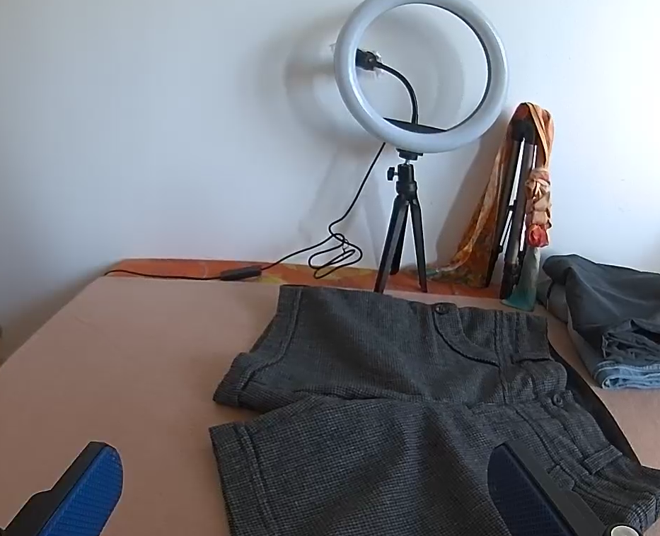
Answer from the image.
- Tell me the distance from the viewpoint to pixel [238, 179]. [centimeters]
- Approximately 71.2 cm.
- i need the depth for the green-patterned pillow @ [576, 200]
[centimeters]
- I can't spot any green-patterned pillow.
